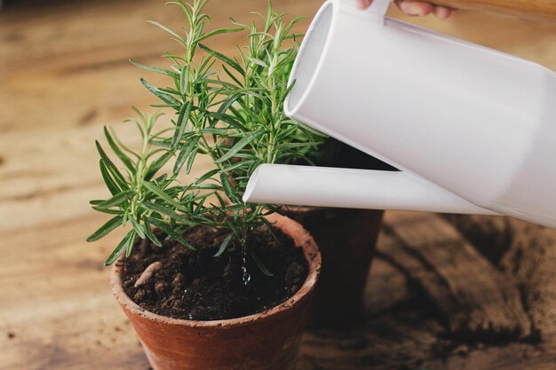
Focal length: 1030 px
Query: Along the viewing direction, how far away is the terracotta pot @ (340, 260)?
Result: 0.692 metres
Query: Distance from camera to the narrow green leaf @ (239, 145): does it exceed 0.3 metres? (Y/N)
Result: Y
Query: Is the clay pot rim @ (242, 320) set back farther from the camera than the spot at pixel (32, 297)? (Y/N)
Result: N
